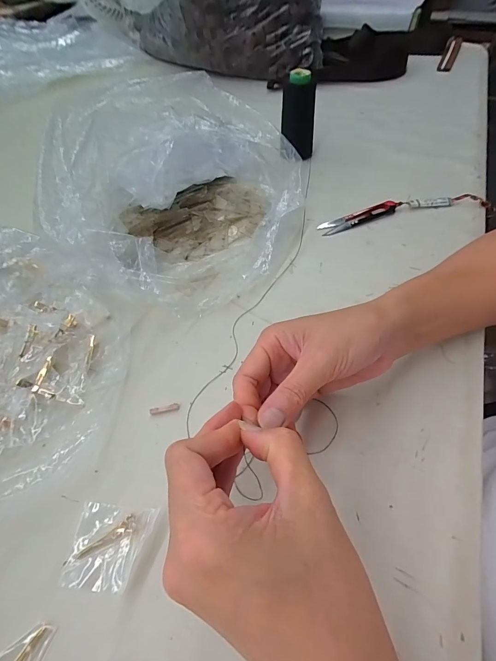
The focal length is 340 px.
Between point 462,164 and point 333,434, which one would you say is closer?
point 333,434

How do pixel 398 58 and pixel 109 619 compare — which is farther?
pixel 398 58

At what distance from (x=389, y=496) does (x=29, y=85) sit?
1.070 meters

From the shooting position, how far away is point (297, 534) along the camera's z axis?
14.4 cm

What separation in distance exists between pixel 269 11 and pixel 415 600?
0.957 metres

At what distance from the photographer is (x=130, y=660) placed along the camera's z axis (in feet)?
0.642

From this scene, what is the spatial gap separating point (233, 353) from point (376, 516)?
175 millimetres

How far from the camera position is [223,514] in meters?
0.139

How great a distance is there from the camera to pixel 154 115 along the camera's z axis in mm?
452

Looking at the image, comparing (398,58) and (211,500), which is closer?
(211,500)

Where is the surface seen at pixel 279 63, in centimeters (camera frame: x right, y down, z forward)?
(6.9, -58.2, 74.8)

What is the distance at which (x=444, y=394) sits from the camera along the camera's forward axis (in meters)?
0.287

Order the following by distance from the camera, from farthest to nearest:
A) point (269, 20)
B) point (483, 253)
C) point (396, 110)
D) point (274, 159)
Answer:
1. point (269, 20)
2. point (396, 110)
3. point (274, 159)
4. point (483, 253)

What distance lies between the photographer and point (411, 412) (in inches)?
10.97

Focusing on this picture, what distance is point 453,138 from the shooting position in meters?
0.560

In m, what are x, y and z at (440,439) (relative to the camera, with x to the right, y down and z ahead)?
(0.148, 0.084, 0.263)

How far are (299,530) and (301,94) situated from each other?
1.819 feet

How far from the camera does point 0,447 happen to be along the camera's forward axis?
0.909 ft

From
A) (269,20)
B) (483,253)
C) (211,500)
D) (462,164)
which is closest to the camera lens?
(211,500)

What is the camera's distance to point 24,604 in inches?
8.53

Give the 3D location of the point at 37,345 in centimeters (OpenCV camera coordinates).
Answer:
(-19.7, 1.4, 32.0)

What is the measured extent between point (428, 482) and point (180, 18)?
37.27 inches

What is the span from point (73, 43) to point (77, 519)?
1.208m
